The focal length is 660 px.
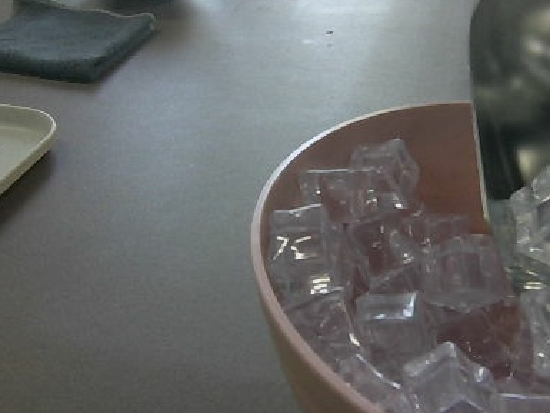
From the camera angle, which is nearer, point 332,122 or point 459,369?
point 459,369

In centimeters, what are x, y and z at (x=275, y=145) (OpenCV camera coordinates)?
(0.0, -4.1, 44.3)

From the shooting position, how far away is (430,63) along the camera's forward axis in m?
0.558

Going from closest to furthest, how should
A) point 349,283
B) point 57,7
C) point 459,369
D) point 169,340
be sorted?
point 459,369 < point 349,283 < point 169,340 < point 57,7

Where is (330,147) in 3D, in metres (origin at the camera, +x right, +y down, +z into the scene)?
(0.022, -0.023, 0.261)

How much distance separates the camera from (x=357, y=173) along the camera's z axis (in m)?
0.257

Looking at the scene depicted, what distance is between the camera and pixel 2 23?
0.589 metres

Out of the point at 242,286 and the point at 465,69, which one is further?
the point at 465,69

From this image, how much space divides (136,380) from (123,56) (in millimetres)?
344

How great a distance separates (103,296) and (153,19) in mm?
351

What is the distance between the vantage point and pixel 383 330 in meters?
0.212

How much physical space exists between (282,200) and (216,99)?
0.922 feet

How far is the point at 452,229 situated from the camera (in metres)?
0.283

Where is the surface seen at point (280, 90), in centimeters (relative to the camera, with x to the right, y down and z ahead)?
(0.5, -8.9, 51.2)

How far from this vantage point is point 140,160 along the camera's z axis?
0.426 metres

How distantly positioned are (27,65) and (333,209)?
36.1cm

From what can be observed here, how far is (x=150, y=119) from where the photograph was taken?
0.470 meters

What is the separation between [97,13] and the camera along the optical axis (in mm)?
610

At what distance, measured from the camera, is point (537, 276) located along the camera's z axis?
0.666 ft

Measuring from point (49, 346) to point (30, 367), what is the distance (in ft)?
0.042

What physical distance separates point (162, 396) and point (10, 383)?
62 mm

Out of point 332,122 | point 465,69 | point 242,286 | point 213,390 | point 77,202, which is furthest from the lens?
point 465,69

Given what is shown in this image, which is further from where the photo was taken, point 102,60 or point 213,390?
point 102,60
